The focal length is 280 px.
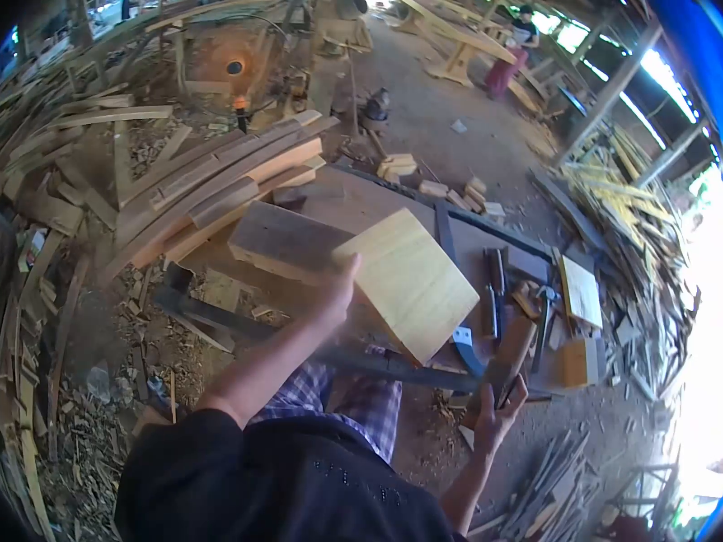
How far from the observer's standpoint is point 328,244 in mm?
547

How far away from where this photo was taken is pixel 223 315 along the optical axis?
0.559m

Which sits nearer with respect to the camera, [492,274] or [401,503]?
[401,503]

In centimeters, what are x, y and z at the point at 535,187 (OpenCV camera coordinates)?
(161.6, -78.6, 213.9)

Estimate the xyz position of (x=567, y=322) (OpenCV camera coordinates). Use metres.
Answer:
(0.656, 0.163, 0.699)

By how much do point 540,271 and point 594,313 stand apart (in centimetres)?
31.0

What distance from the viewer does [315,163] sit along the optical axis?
0.681m

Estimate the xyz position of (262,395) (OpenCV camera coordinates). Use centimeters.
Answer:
(-13.5, 16.9, 33.5)

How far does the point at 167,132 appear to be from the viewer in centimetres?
136.1

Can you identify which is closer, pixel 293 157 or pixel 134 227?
pixel 134 227

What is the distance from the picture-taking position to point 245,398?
0.317 m

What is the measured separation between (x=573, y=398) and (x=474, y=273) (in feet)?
5.056

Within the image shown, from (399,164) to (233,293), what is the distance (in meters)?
1.195

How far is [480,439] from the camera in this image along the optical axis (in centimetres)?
35.4

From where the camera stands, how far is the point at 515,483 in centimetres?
101.2

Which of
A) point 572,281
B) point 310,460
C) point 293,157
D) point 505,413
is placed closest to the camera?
point 310,460

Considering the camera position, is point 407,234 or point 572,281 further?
point 572,281

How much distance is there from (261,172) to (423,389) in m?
1.125

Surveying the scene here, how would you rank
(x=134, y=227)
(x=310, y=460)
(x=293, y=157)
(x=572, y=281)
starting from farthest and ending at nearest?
(x=572, y=281), (x=293, y=157), (x=134, y=227), (x=310, y=460)

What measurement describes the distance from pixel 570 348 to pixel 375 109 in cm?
173.8

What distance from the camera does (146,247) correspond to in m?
0.462

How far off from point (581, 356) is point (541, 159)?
2.722 meters

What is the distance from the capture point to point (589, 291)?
0.748 metres
